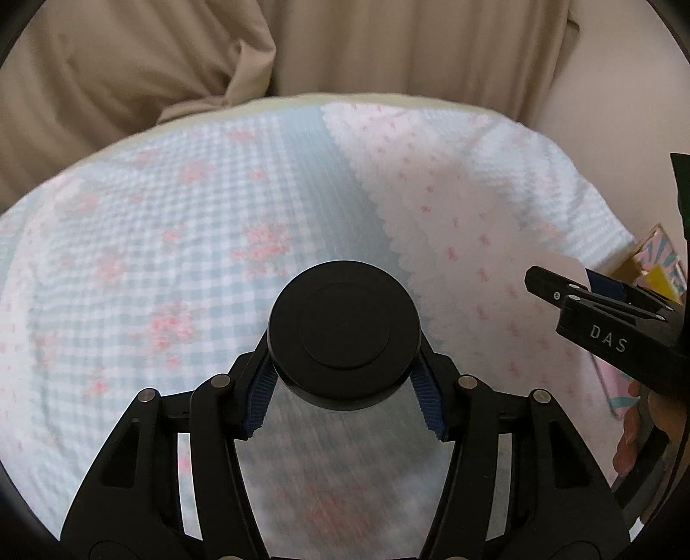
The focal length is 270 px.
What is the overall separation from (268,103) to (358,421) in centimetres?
49.6

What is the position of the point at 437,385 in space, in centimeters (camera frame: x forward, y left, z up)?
(7.3, -2.8, -3.8)

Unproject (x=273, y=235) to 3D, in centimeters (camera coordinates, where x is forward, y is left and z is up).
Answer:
(22.1, 6.2, 2.5)

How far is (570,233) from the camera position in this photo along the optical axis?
0.27 meters

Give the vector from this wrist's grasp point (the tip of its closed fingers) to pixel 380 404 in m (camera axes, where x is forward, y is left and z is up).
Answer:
(0.021, -0.022, -0.055)

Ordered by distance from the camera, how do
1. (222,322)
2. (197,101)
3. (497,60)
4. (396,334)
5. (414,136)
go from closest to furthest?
(396,334)
(222,322)
(414,136)
(197,101)
(497,60)

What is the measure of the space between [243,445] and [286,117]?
40.3 centimetres

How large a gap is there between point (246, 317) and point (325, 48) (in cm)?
55.0

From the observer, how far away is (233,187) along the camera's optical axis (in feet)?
0.83

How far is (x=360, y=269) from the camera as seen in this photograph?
0.300 ft

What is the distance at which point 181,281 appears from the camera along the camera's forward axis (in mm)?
184

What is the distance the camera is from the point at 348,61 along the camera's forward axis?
469 millimetres

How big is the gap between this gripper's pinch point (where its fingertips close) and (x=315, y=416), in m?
0.06

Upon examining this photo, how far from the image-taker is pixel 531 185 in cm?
32.4

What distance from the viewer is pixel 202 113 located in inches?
15.52

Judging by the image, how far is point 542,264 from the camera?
23.4cm

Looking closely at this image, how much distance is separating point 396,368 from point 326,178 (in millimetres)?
236

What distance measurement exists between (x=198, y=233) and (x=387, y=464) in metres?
0.24

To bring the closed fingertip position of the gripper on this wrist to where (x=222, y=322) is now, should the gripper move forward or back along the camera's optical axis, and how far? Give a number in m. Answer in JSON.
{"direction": "forward", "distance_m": 0.040}

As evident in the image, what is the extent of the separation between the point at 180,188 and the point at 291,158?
0.14 m

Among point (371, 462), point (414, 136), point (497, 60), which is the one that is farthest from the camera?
point (497, 60)

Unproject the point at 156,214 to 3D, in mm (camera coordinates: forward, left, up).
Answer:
(224, 199, 52)

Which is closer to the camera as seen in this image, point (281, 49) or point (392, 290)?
point (392, 290)

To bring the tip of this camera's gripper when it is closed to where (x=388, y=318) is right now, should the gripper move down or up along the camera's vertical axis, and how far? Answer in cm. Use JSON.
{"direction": "up", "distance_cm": 1.8}

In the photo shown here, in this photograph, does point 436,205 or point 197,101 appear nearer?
point 436,205

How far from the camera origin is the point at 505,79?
1.794 ft
